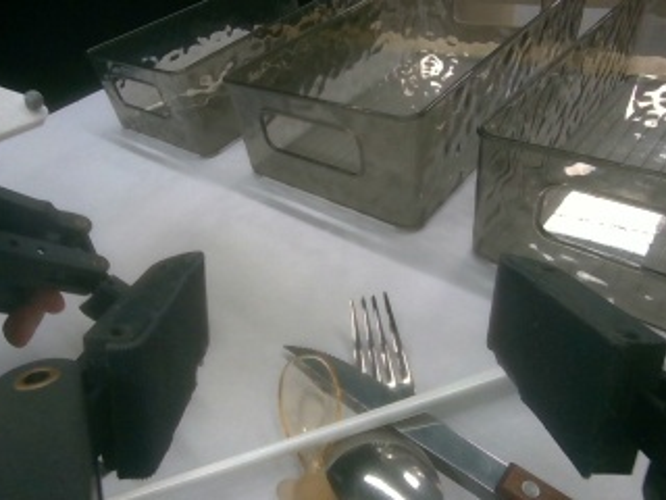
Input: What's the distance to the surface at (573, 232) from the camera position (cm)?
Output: 24.2 centimeters
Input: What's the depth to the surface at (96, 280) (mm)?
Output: 189 millimeters
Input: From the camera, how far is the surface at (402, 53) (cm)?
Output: 46.0 centimeters
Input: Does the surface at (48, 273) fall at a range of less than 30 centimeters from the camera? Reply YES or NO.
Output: YES
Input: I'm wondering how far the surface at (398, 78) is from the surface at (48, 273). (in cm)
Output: 36.6 centimeters
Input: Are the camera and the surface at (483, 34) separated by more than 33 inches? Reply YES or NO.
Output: NO
